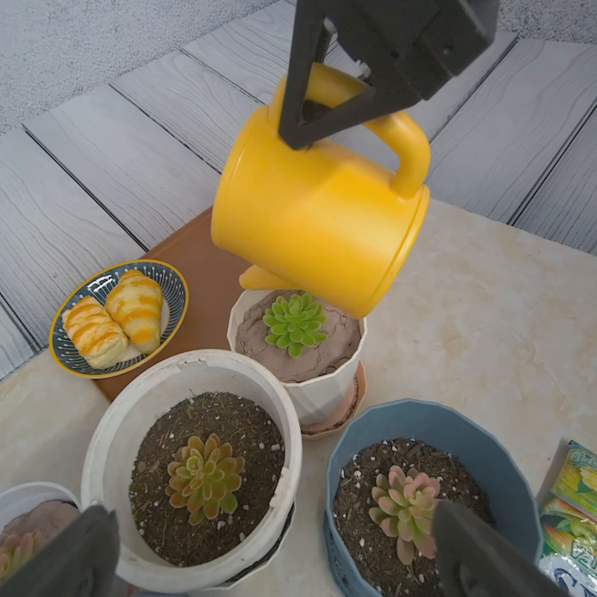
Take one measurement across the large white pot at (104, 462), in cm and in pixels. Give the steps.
Physical span ~ 16.0 cm
Edge pixels: (142, 373), (248, 567)
Apparent span = sqrt((248 - 142)**2 + (567 - 373)**2) = 221 px
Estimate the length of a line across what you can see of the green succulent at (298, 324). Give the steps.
Physical span ~ 5.6 cm
Edge pixels: (268, 329), (326, 321)
Apparent span = sqrt((326 - 268)**2 + (329 - 321)**2) = 59 px
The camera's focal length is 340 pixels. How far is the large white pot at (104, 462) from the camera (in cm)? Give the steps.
Distance from the camera = focal length * physical span / apparent span = 340 * 16.0 / 221 = 24.6 cm
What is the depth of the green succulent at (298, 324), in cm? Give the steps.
Distance from the camera = focal length * physical span / apparent span = 340 * 5.6 / 59 = 32.3 cm
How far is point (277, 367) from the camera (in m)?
0.317
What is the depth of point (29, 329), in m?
0.498
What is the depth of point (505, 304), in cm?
46.1
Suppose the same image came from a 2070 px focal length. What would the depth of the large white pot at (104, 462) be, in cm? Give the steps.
Distance from the camera = focal length * physical span / apparent span = 2070 * 16.0 / 221 = 149.9 cm
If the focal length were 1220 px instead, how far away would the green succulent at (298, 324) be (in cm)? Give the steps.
Distance from the camera = focal length * physical span / apparent span = 1220 * 5.6 / 59 = 115.8 cm
